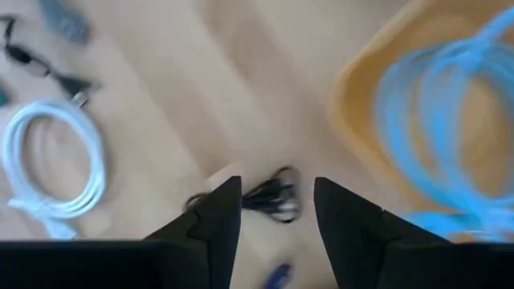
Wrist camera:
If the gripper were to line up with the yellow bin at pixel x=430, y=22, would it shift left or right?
Confirmed: right.
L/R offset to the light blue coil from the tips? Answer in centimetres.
Estimate: 16.5 cm to the right.
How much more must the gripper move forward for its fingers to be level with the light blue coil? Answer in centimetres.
About 12.7 cm.
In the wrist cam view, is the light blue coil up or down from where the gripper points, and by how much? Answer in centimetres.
4.7 cm up in the wrist view.
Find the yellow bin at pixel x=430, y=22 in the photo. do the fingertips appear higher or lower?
The fingertips are lower in the photo.
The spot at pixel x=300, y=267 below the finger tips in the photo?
Yes.
